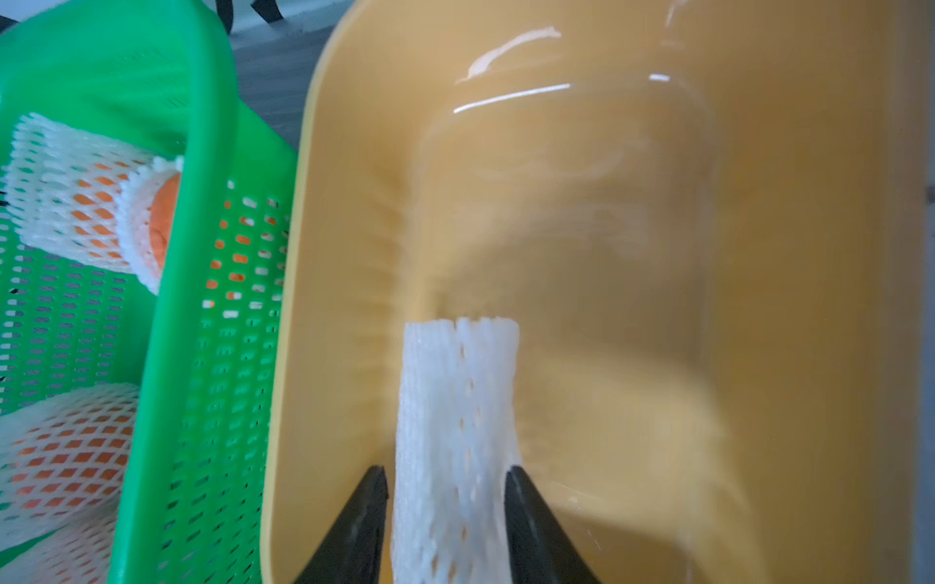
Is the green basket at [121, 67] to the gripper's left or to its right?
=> left
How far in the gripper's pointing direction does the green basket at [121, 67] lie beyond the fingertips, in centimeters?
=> 12.0
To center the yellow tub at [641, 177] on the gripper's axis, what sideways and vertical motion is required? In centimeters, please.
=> right by 7.9, up by 6.8
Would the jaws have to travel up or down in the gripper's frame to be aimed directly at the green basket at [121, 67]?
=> up
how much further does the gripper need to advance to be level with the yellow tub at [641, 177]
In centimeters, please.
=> 8.1
